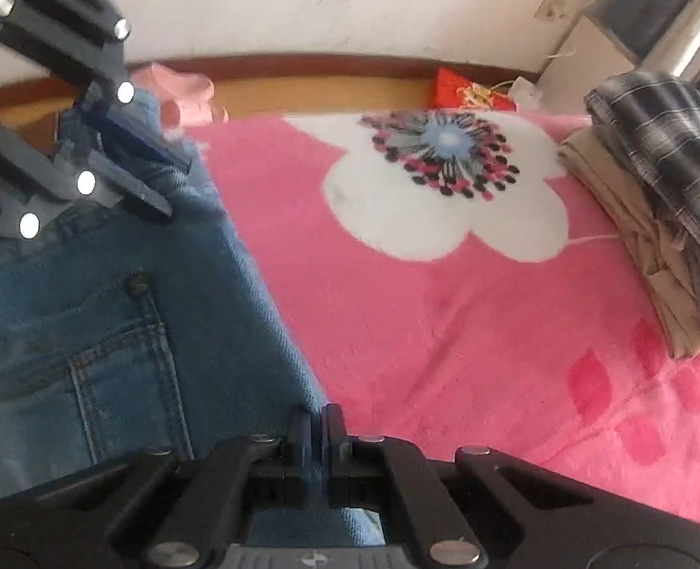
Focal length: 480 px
<question>I'd like the distance from the camera to the spot at pixel (102, 95). Roughly is fine.</question>
<answer>Roughly 15 centimeters.</answer>
<question>Tell me the distance from the viewpoint to the spot at pixel (448, 377). Roughly is fine.</question>
<answer>I'd say 26 centimeters.</answer>
<question>Estimate how far the spot at pixel (344, 96) lies from the spot at pixel (448, 377) in the physical scene. Roughly is fine.</question>
<answer>That's roughly 97 centimeters.</answer>
<question>How far away from the viewer does the spot at pixel (549, 186) sit? Roughly is fine.</question>
<answer>Maybe 38 centimeters.</answer>
<question>Let me know whether the spot at pixel (344, 96) is farther from the camera than 84 centimeters. Answer yes or no.</question>
<answer>Yes.</answer>
